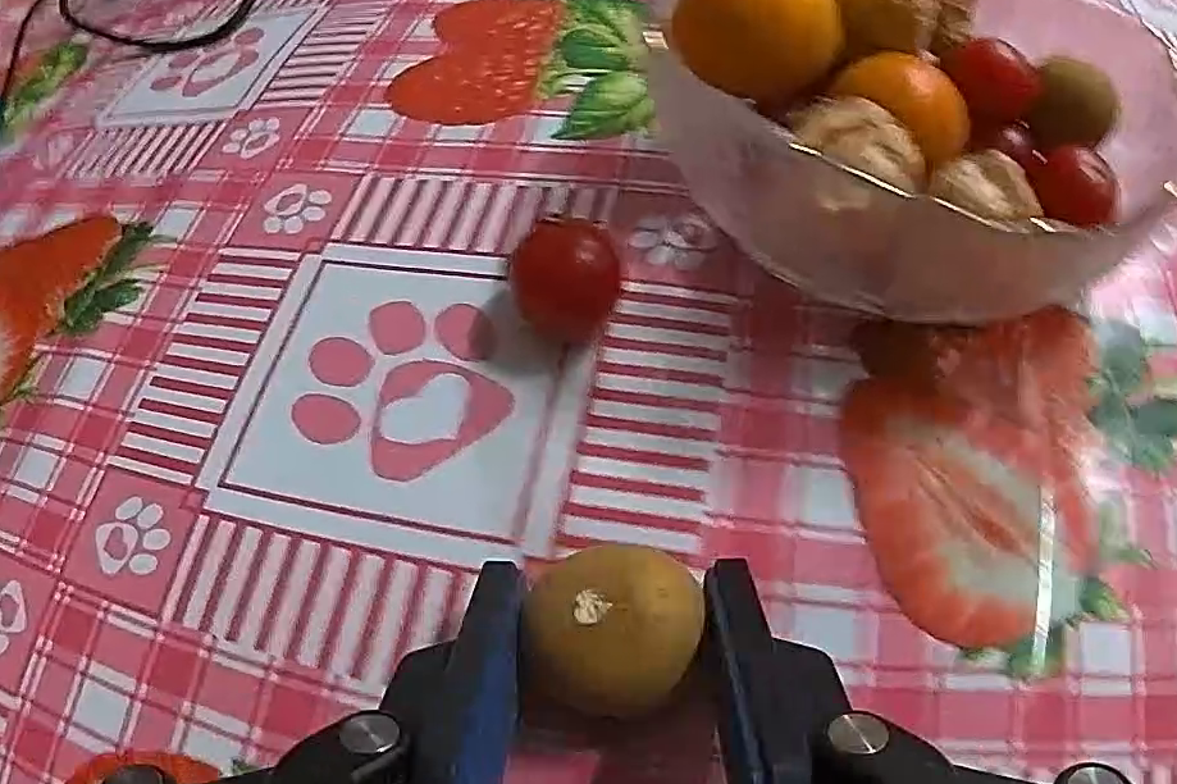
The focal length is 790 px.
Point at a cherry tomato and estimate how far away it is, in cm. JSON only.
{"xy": [566, 278], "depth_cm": 14.7}
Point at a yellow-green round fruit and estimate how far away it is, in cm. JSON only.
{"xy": [612, 627], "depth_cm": 10.4}
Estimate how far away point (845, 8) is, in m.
0.16
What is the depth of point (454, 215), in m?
0.18
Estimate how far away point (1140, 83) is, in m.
0.14
